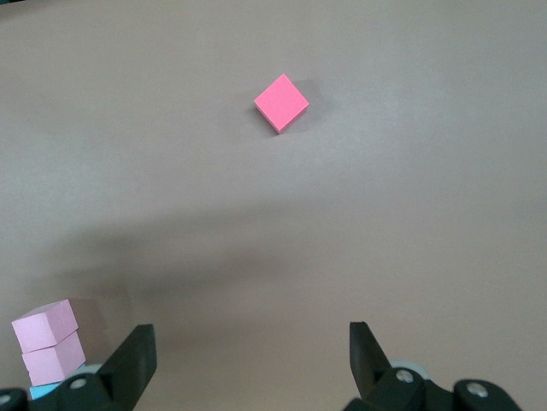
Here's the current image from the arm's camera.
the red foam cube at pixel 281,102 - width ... 6 centimeters
